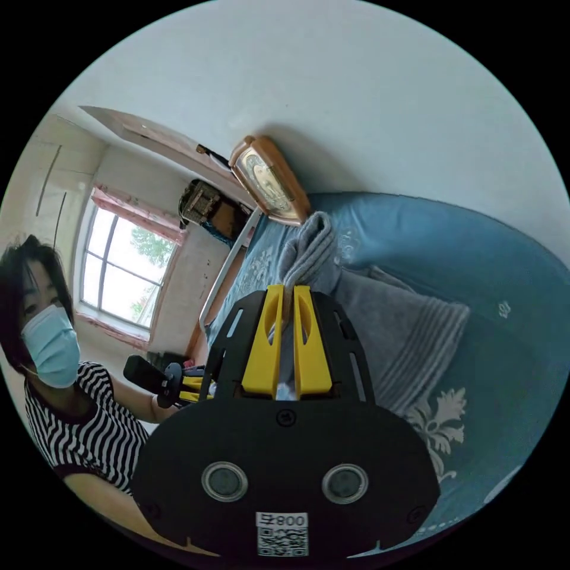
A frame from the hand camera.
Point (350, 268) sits 36.2 cm from the camera.
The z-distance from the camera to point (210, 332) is 94.6 cm.
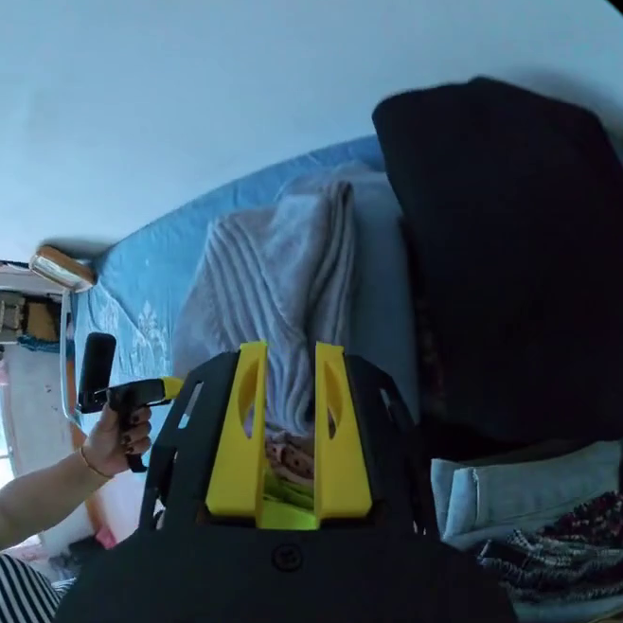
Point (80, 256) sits 106.6 cm from the camera.
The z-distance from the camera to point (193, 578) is 3.1 cm.
